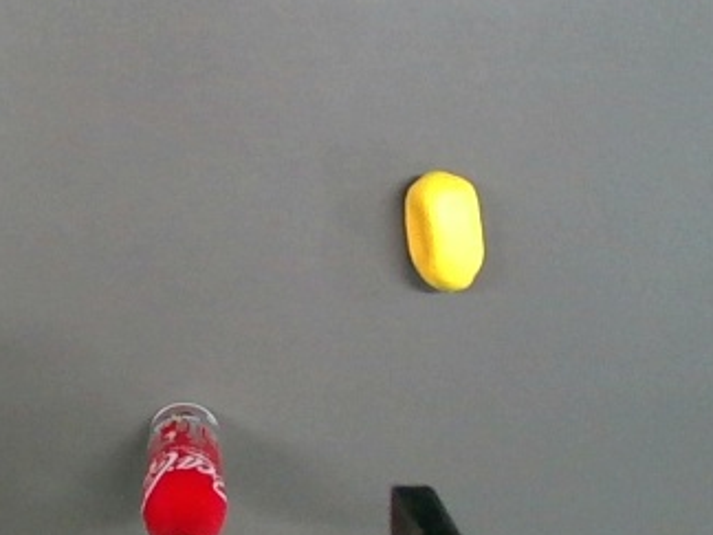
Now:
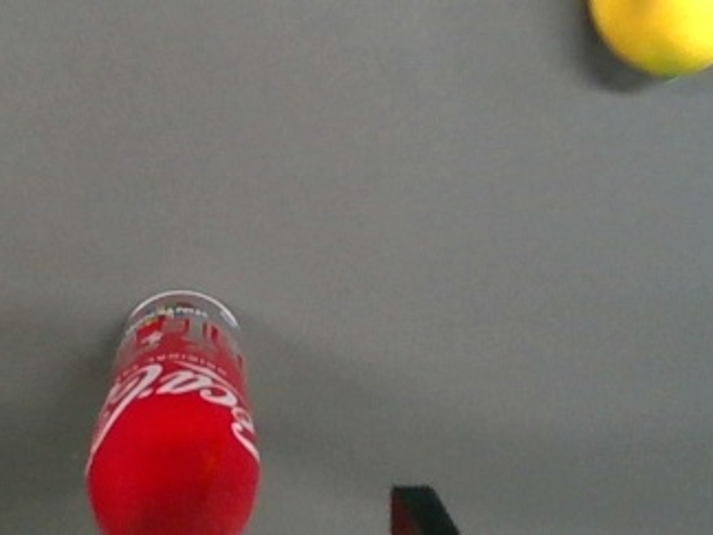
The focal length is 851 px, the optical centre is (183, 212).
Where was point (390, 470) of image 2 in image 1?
[307, 504]
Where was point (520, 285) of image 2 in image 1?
[376, 399]
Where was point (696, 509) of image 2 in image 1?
[484, 528]
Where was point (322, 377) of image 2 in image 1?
[263, 452]
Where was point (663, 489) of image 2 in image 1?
[464, 516]
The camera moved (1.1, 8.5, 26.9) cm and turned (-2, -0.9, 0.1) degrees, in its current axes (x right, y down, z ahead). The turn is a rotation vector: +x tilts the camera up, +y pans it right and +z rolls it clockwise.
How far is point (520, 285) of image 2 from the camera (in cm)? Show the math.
Match in image 1: (376, 399)
Lens distortion: small
Corrected for the turn = (376, 399) rotated by (2, 0.9, -0.1) degrees = (389, 368)
Disparity in x = 389 − 520 = -131 px
Pixels from centre = 389 − 183 = 206 px
Depth = (focal length × move right − pixels from centre × move ahead) / disparity = (851 × 1.1 − 206 × 26.9) / (-131) = (936.1 − 5541.4) / (-131) = -4605.3 / (-131) = 35.2 cm
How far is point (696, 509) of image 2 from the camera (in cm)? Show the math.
Match in image 1: (484, 528)
Lens distortion: small
Corrected for the turn = (484, 528) rotated by (2, 0.9, -0.1) degrees = (496, 496)
Disparity in x = 496 − 696 = -200 px
Pixels from centre = 496 − 183 = 313 px
Depth = (focal length × move right − pixels from centre × move ahead) / disparity = (851 × 1.1 − 313 × 26.9) / (-200) = (936.1 − 8419.7) / (-200) = -7483.6 / (-200) = 37.4 cm
